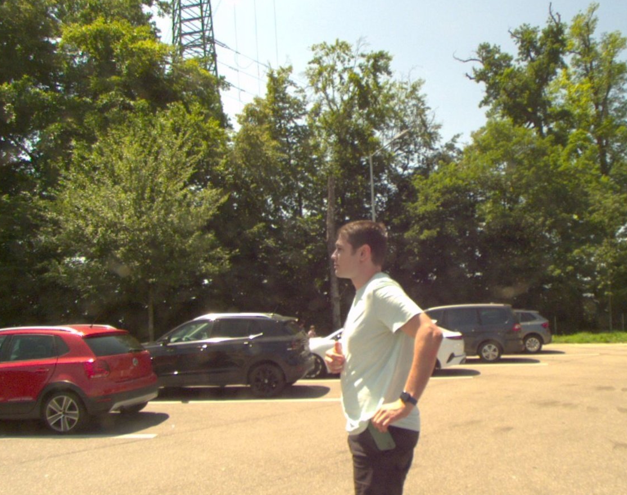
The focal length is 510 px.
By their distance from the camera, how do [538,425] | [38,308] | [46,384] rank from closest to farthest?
[538,425] → [46,384] → [38,308]

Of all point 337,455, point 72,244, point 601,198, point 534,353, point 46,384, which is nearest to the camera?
point 337,455

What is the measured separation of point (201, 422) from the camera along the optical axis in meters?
8.08

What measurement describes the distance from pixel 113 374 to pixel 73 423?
80 centimetres

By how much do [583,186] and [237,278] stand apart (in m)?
20.5

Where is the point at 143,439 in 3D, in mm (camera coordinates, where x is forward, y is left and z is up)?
(7146, 2307, -2678)

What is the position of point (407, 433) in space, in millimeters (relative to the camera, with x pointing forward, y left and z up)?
(1846, -367, -705)

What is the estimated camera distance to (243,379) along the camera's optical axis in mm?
9416

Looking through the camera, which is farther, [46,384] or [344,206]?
[344,206]

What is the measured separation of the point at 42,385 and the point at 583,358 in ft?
47.7

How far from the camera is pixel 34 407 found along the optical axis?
712cm

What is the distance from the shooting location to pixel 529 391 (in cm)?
935

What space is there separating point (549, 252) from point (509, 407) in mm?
19767

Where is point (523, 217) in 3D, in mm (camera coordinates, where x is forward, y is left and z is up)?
(29587, -12651, 1813)

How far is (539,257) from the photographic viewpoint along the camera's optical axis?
2566 centimetres

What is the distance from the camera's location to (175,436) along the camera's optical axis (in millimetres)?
7230

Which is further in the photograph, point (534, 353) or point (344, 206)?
point (344, 206)

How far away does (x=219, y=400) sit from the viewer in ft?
33.3

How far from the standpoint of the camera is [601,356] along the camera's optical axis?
15.2 m

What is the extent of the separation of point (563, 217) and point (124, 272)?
20.8 meters

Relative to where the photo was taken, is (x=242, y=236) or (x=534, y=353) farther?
(x=242, y=236)

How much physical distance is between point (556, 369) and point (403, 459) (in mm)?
12652

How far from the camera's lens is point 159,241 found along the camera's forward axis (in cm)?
1616
